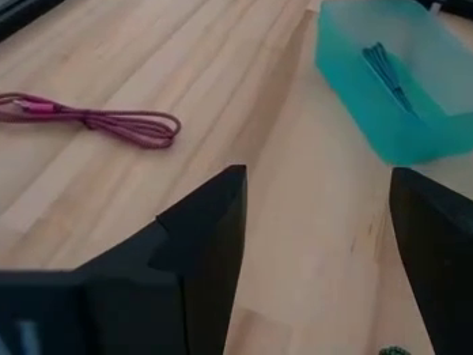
<question>If I pad the canvas so the teal tray seen at column 422, row 125 ends up centred, which side needs the extra padding, right or left?</question>
<answer>right</answer>
<question>If someone looks at this photo as it is, which side, right or left, should they search for the teal tray seen at column 422, row 125?</question>
<answer>right</answer>
